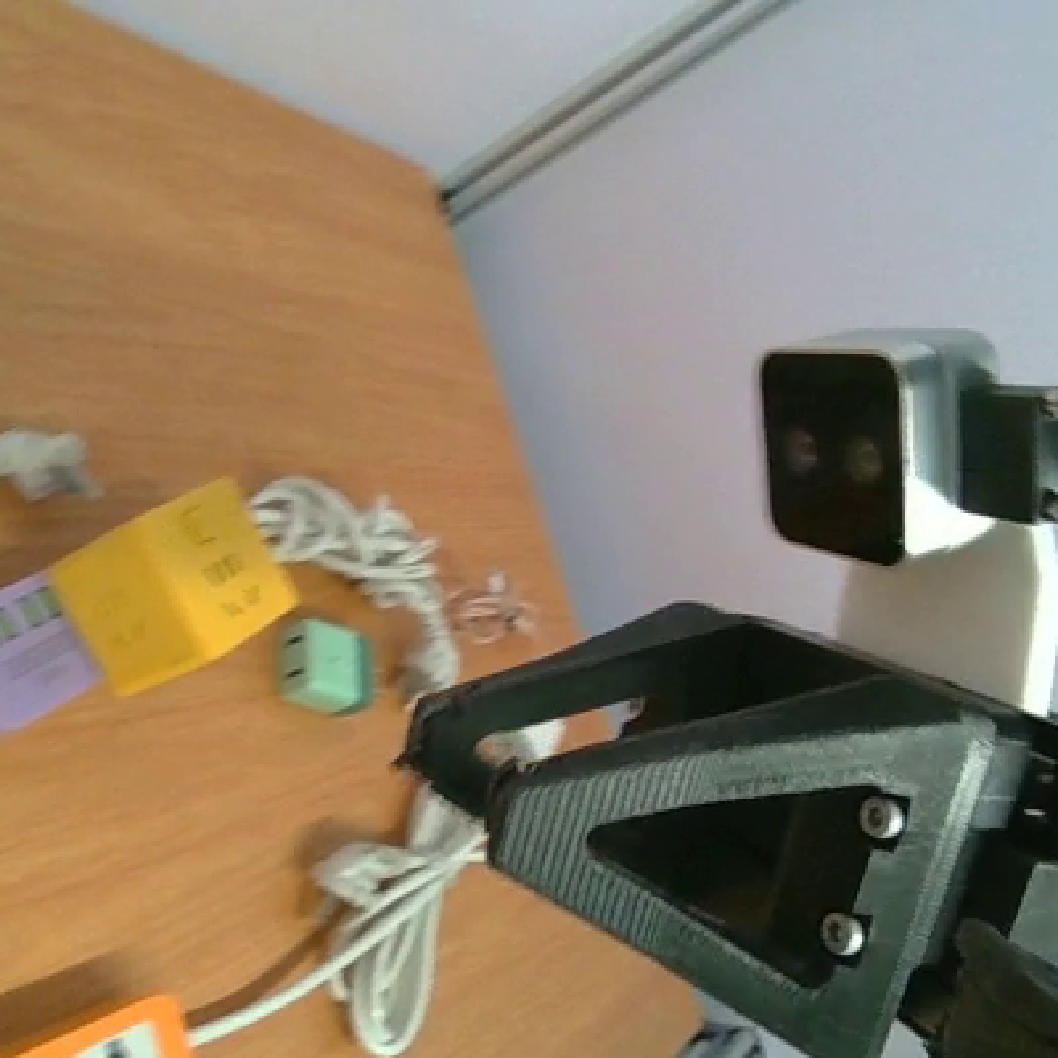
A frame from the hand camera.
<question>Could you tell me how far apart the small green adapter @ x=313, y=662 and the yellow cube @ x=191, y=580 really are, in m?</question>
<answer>I get 0.145 metres.</answer>
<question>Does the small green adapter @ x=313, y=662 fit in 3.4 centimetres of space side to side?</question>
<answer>no</answer>
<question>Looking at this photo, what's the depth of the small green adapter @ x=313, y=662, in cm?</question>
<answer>The camera is 51.6 centimetres from the small green adapter @ x=313, y=662.</answer>
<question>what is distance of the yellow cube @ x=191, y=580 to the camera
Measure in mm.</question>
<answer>Looks like 378 millimetres.</answer>
